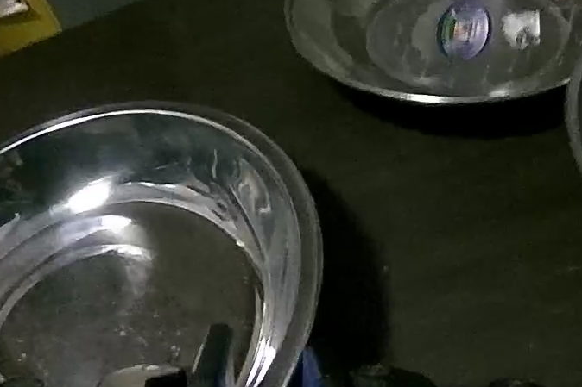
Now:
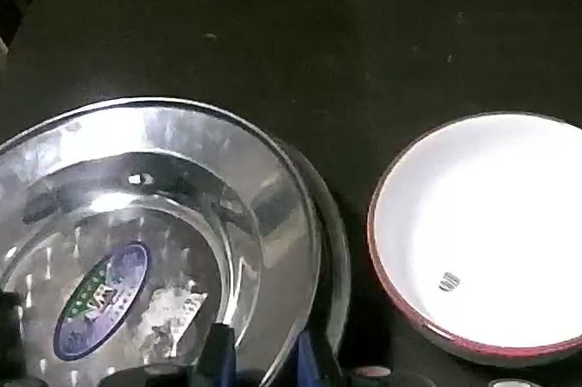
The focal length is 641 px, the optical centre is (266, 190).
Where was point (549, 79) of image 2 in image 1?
out of view
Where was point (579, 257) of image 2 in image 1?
out of view
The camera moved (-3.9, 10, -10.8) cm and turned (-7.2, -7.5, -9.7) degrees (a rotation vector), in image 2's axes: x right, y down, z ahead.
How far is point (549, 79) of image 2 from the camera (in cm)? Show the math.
Same point in image 1: out of view, so can't triangulate
Depth by eye ≈ 26.6 cm
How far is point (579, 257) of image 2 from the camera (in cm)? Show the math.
Same point in image 1: out of view, so can't triangulate
Depth by eye ≈ 18.2 cm
